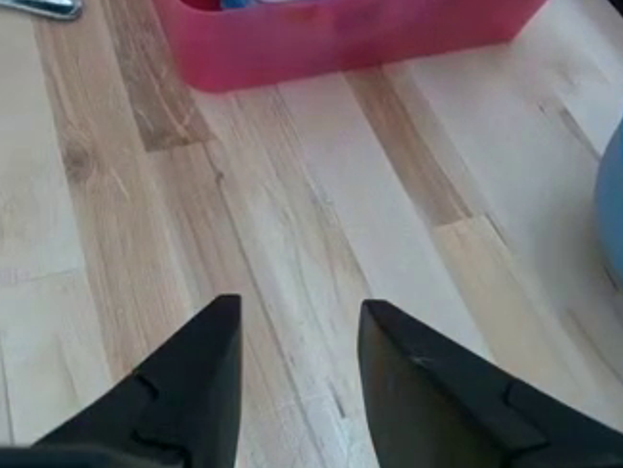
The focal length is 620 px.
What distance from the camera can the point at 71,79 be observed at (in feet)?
1.137

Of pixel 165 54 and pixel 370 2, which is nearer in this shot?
pixel 370 2

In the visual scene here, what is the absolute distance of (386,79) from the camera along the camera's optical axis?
39.3 cm

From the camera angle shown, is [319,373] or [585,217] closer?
[319,373]

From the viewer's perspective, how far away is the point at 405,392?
0.084 metres

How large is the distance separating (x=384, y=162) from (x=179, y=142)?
0.382 ft

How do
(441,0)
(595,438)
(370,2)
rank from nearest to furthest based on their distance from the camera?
(595,438) → (370,2) → (441,0)

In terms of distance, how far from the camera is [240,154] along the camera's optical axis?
34.3cm

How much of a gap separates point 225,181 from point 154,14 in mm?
134

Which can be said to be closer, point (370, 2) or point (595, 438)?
point (595, 438)

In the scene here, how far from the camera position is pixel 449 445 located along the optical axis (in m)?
0.072

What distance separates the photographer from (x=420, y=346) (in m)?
0.085

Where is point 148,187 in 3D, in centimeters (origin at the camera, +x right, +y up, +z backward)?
(-8.6, 2.5, -32.2)

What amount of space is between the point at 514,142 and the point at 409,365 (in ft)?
1.092

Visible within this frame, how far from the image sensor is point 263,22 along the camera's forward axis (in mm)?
320

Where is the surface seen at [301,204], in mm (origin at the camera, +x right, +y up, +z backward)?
(-6, 16, -335)

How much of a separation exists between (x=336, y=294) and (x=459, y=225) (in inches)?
3.30

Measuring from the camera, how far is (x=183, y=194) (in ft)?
1.061

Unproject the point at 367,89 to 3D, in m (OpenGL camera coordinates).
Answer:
(0.033, 0.089, -0.387)

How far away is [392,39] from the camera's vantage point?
0.378m

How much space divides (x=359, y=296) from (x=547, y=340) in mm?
96

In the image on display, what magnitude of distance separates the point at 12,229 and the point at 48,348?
0.066m

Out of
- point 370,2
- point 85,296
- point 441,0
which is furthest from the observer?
point 441,0
